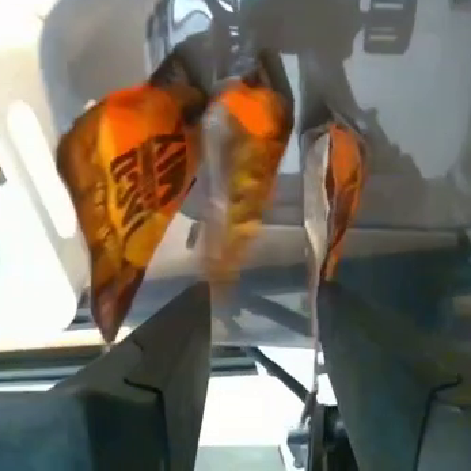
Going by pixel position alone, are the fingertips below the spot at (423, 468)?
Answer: no
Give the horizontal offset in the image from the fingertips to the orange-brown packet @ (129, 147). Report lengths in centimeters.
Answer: left by 4.1
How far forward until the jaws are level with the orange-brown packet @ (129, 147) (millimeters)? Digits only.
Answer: 52
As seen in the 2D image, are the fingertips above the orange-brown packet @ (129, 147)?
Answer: no
